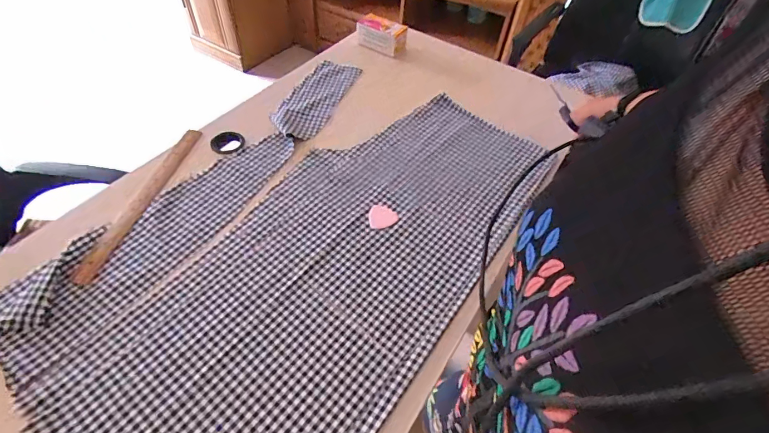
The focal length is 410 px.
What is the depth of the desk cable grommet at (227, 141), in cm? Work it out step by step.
Edges: (210, 145), (245, 139)
True size ≈ 6.3 cm
Apparent size = √((245 - 210)² + (145 - 139)²) = 36 px
Depth = focal length · true size / apparent size = 410 · 6.3 / 36 = 71.8 cm
